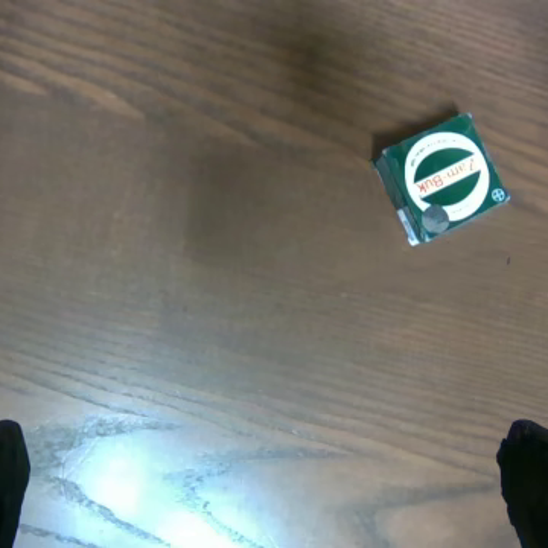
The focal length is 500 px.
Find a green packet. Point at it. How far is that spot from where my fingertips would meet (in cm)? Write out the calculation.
Where the fingertips would meet: at (255, 450), depth ≈ 9.5 cm
Green packet: at (443, 184), depth ≈ 30.6 cm
Forward = object depth - fingertip depth = 30.6 - 9.5 = 21.1 cm
Right of the fingertips ≈ 11.5 cm
Down from the fingertips ≈ -9.0 cm
Straight-line distance = √(forward² + right² + down²) = √(21.1² + 11.5² + (-9.0)²) = 25.7 cm
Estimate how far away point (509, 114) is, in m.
0.340
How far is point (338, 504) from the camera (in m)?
0.310
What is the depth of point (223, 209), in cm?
31.4
